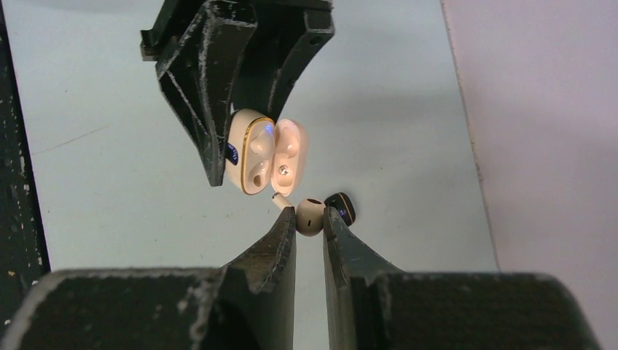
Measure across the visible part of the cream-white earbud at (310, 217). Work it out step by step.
Actual size ≈ 1.7 cm
Opposite edges: (310, 199), (310, 236)
Size in pixels = 236 - 199 = 37 px
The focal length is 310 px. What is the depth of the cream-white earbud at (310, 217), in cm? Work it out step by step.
Distance = focal length × actual size / size in pixels = 310 × 1.7 / 37 = 14.2 cm
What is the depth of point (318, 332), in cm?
44.6
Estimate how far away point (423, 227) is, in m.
0.562
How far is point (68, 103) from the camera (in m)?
0.342
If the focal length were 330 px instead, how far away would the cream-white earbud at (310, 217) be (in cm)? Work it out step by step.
Distance = focal length × actual size / size in pixels = 330 × 1.7 / 37 = 15.2 cm
